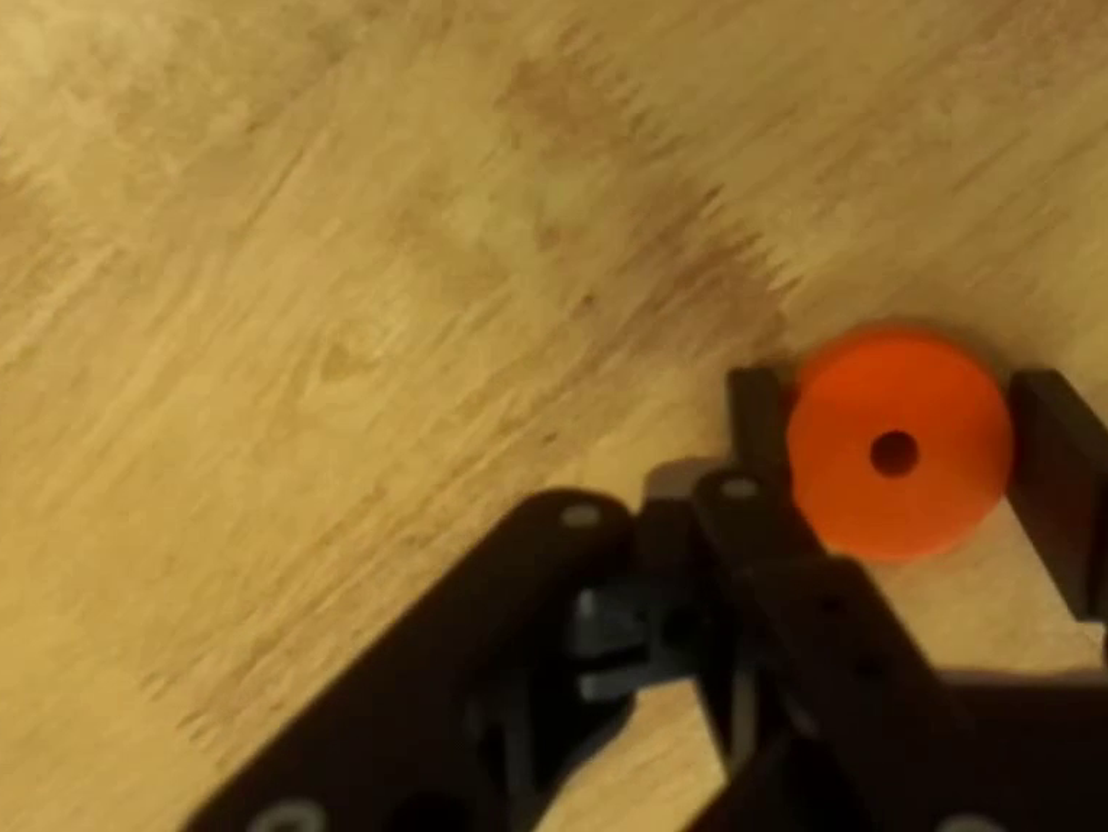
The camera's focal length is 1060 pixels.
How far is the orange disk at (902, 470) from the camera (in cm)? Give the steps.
Physical span ≈ 3.7 cm
Endpoints: (887, 322), (912, 560)
Span in pixels = √((912 - 887)² + (560 - 322)²) = 239 px
Depth = focal length × physical span / span in pixels = 1060 × 3.7 / 239 = 16.4 cm
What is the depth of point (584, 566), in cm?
11.0
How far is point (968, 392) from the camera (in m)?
0.162
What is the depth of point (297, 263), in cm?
17.1
